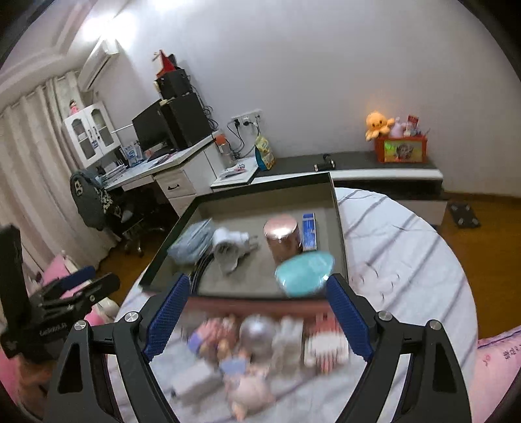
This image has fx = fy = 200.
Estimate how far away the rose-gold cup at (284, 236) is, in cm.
25.9
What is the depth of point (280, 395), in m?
0.144
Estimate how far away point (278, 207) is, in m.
0.384
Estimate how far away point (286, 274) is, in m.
0.218
